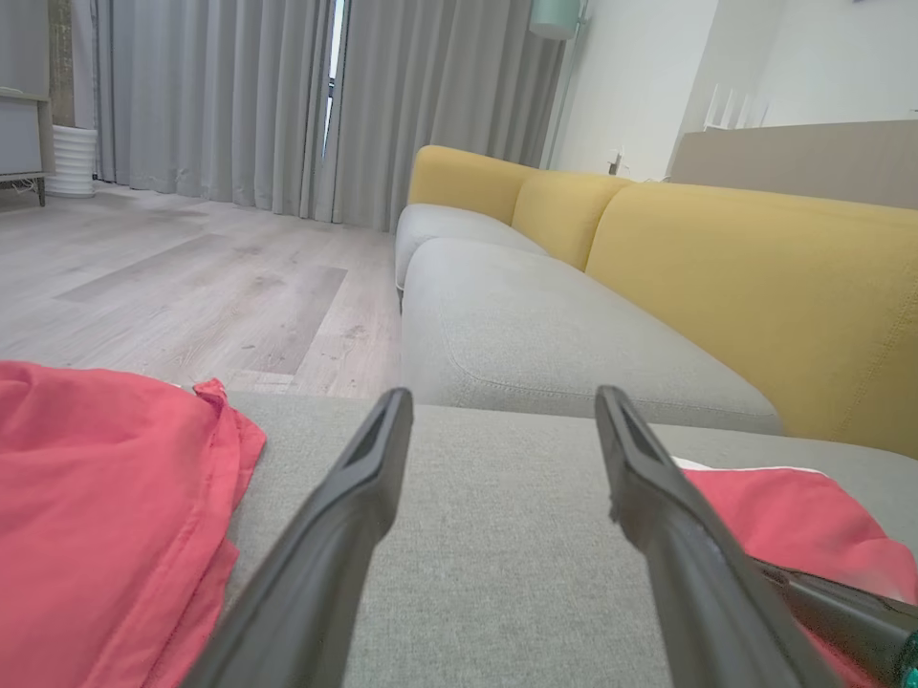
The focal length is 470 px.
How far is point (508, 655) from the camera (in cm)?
20.1
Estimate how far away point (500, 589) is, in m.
0.23
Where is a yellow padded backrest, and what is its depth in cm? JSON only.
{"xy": [859, 304], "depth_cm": 69.2}
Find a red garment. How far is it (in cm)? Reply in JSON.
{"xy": [68, 471], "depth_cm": 18.9}
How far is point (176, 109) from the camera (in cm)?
288.5
